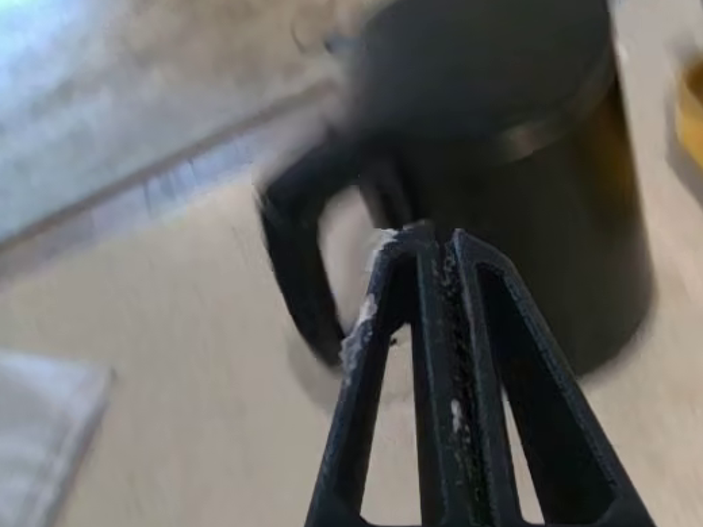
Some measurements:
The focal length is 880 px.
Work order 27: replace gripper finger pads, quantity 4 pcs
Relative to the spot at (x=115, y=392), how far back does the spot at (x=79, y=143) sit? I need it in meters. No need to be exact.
Roughly 1.7 meters.

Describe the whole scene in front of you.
My closed black gripper fingers are in front of a dark, mug-like container with a handle, which stands on a pale surface. Something white is partly visible at the left edge and something yellow at the right edge. Much of the picture behind the fingers is blurred.

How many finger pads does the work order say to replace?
The work order says to replace 4 finger pads.

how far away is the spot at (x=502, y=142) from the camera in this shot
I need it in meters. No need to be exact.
The spot at (x=502, y=142) sits about 0.3 meters away.

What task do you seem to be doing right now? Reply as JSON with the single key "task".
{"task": "reaching for the handle of a dark mug-like container"}

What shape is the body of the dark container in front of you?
Roughly cylindrical

